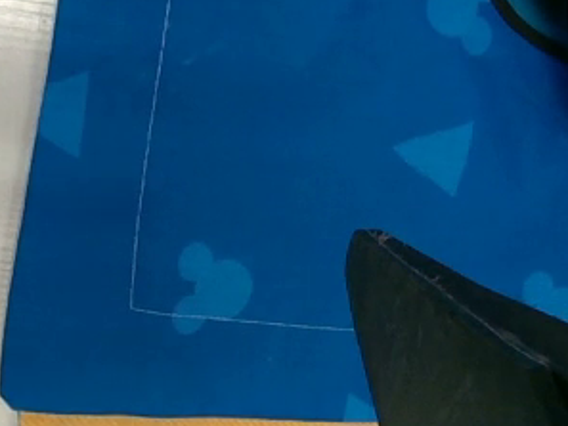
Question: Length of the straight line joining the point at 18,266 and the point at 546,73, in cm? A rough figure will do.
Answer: Straight line: 23 centimetres.

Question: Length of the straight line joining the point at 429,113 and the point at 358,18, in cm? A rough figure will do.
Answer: Straight line: 5 centimetres.

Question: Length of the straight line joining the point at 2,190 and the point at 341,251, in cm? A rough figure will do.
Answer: Straight line: 14 centimetres.

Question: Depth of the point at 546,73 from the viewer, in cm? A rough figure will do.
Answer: I'd say 32 centimetres.

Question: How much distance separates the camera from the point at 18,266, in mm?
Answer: I'd estimate 262 millimetres.

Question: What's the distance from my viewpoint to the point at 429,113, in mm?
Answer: The depth is 309 millimetres.

